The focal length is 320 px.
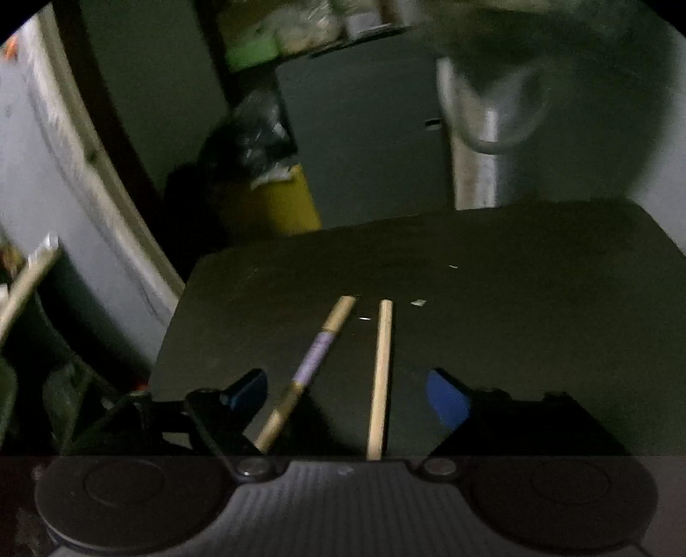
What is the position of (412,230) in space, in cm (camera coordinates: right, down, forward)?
(5.6, -6.0, 26.8)

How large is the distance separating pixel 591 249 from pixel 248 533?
0.959 feet

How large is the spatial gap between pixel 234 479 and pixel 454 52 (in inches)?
9.40

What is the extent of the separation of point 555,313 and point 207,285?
291mm

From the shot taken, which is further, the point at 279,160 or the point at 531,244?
the point at 279,160

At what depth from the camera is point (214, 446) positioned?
6.3cm

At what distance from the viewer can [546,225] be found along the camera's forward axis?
0.239m

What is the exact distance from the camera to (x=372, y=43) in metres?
0.604

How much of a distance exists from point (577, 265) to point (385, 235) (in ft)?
0.543

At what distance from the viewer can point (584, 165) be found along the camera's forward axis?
12.57 inches

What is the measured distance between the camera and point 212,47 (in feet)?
3.636

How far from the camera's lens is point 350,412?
0.172 metres

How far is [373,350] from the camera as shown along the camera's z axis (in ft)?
0.648

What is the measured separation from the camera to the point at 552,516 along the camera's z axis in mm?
35

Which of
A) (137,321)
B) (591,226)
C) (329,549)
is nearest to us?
(329,549)

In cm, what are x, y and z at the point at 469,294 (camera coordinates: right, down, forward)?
(8.4, -0.4, 21.1)

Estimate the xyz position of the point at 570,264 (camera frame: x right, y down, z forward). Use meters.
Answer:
(0.175, -0.027, 0.206)

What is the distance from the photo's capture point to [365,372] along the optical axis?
0.187m

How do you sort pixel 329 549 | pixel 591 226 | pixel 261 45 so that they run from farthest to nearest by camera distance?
pixel 261 45
pixel 591 226
pixel 329 549

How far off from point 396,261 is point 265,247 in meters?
0.130

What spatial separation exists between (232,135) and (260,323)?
138.8 centimetres

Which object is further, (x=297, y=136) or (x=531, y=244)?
(x=297, y=136)

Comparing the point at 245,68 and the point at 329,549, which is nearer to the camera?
the point at 329,549
